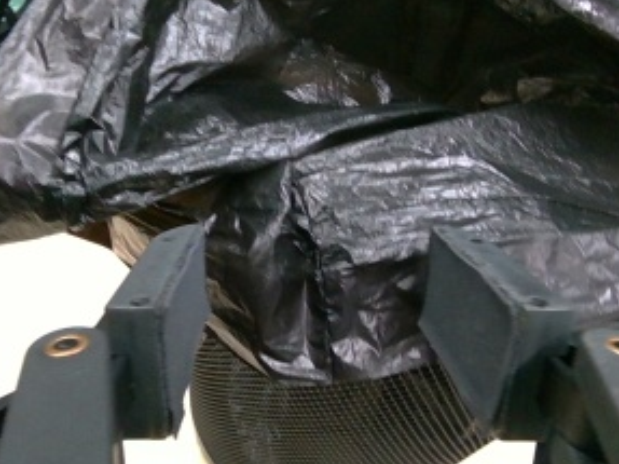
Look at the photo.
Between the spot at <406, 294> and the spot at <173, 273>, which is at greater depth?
The spot at <406, 294>

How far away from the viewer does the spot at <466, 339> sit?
~8.3 cm

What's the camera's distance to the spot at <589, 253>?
~10.6 cm

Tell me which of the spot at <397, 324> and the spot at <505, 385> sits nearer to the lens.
The spot at <505, 385>

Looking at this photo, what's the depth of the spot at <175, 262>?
~8.9 cm

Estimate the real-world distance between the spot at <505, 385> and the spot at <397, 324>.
~3.6 cm

